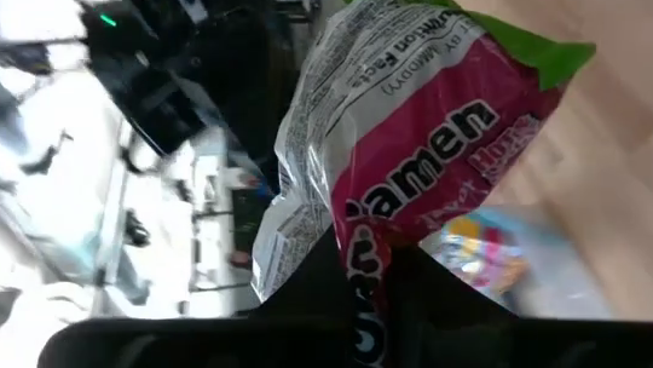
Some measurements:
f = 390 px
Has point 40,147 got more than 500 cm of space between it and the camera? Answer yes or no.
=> No.
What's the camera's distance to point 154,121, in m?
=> The depth is 0.259 m.
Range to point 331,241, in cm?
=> Somewhere near 9.0 cm.
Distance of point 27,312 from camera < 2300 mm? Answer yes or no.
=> No.
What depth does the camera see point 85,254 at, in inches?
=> I'd say 141.6 in.
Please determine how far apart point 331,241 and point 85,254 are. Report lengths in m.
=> Straight line: 4.197 m.
